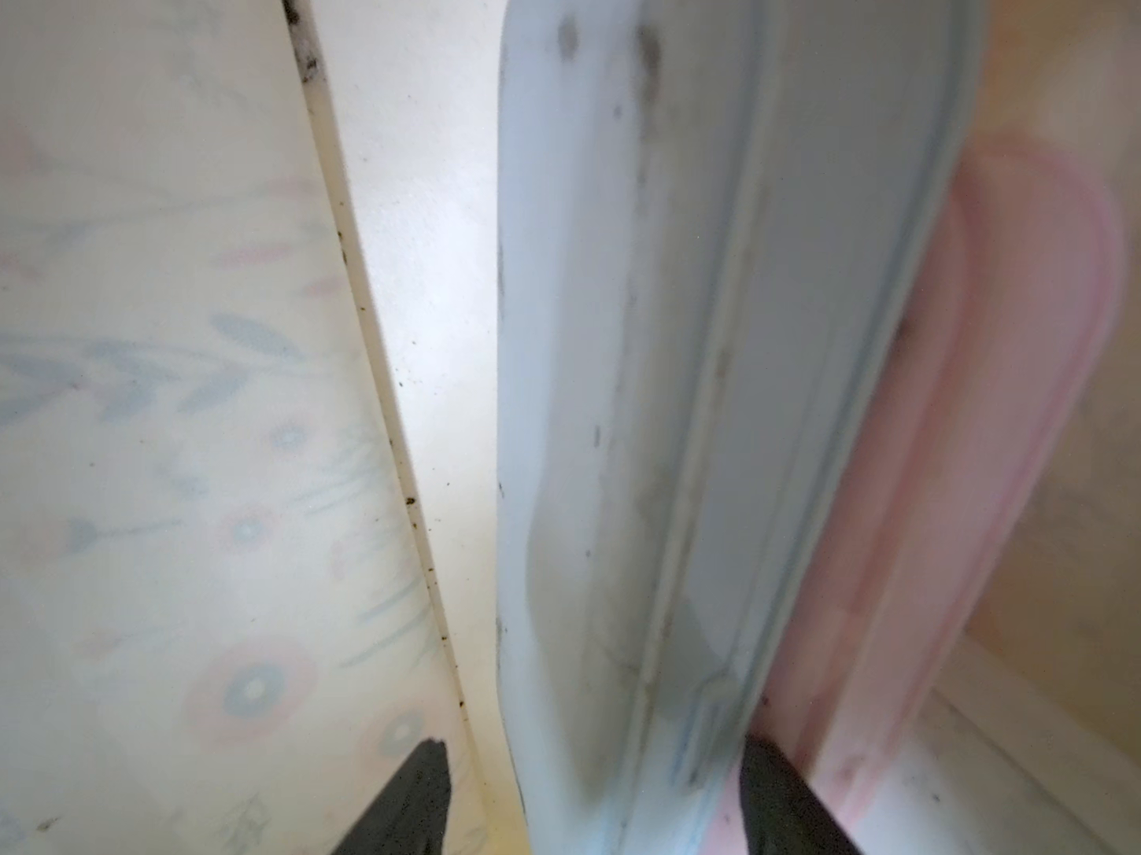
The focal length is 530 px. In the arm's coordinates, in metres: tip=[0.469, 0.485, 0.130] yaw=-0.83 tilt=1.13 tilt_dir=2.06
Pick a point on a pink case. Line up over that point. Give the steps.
Pink case: pixel (832, 679)
Where the gripper would land: (643, 751)
Offset right in the picture ≈ 0.019 m
Offset up in the picture ≈ 0.018 m
Picture right, in the arm's axes = (cos(yaw), sin(yaw)) = (cos(-0.83), sin(-0.83)) = (0.675, -0.738)
Picture up, in the arm's axes = (-sin(yaw), cos(yaw)) = (0.738, 0.675)
Move = offset right * picture right + offset up * picture up = 0.019 * (0.675, -0.738) + 0.018 * (0.738, 0.675) = (0.026, -0.002) m
Target = tip + move = (0.469, 0.485) + (0.026, -0.002) = (0.495, 0.483) m
Length of the move = sqrt(0.026^2 + (-0.002)^2) = 0.026 m
Already lined up (within 0.02 m)? 0.026 >= 0.02, so no
